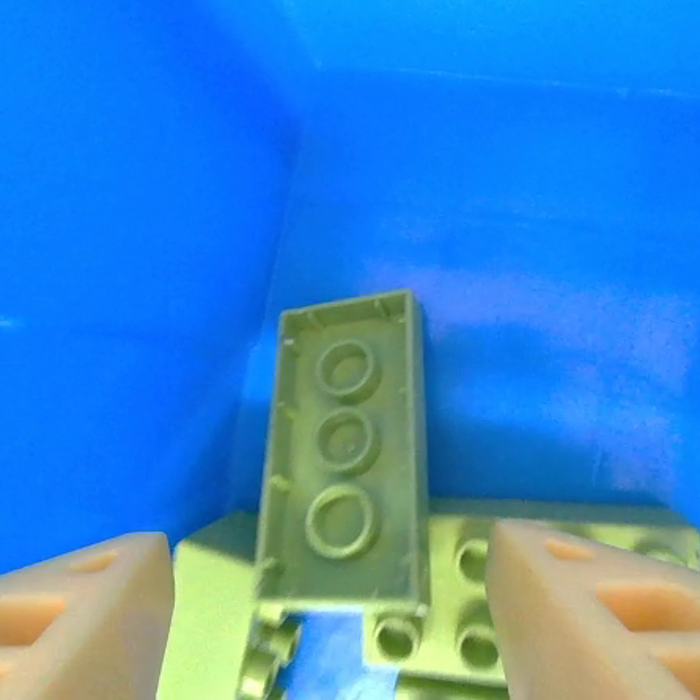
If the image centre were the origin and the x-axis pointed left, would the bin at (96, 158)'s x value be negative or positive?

positive

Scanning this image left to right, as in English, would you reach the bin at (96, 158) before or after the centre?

before

